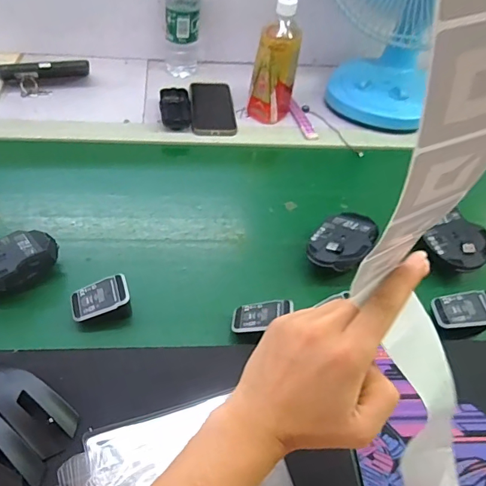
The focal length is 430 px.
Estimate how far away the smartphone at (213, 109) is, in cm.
78.0
